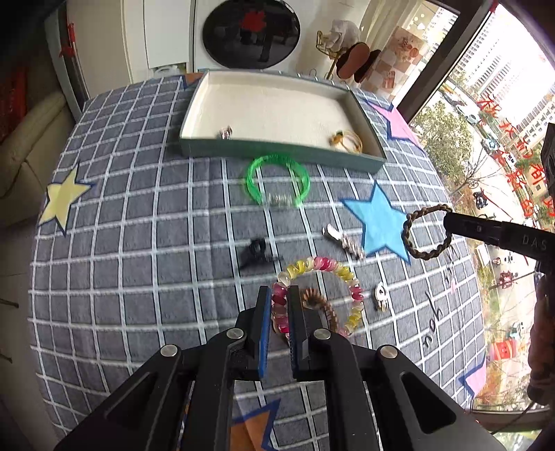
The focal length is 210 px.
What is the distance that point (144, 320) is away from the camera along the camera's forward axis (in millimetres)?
170

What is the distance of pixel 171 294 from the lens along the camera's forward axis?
187 mm

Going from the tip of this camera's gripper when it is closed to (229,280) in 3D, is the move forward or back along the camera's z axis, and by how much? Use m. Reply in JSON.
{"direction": "forward", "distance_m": 0.075}

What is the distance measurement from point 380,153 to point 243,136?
0.210 meters

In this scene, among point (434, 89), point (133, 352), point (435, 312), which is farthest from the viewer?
point (434, 89)

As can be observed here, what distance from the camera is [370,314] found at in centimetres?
22.1

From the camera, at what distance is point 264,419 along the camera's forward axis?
0.156m

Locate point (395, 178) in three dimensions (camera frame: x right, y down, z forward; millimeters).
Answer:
(199, -101, 319)

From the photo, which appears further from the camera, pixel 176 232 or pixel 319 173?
pixel 319 173

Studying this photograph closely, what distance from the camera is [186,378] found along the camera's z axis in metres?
0.056

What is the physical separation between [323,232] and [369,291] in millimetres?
89

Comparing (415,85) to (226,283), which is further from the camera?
(415,85)

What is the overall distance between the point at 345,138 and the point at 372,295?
9.96 inches

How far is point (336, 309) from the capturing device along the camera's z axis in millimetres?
216

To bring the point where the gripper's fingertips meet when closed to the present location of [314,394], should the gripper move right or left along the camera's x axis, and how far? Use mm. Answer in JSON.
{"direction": "right", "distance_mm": 36}

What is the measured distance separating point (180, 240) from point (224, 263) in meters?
0.054

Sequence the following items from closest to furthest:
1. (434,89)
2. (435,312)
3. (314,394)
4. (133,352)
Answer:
(133,352), (314,394), (435,312), (434,89)

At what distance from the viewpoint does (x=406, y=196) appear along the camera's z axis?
309 mm

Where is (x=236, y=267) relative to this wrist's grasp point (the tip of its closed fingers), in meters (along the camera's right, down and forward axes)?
(-0.043, -0.004, 0.081)

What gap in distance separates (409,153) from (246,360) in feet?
1.549

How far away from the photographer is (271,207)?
0.802 ft

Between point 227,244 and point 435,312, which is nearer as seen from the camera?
point 227,244

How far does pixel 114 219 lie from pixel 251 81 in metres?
0.338

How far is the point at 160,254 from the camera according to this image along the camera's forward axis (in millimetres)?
198

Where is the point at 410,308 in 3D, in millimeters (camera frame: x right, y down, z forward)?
(172, 95, 234)

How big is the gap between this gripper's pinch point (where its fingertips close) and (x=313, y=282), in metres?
0.099

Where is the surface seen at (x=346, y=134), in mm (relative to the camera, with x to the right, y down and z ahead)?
(115, -177, 327)
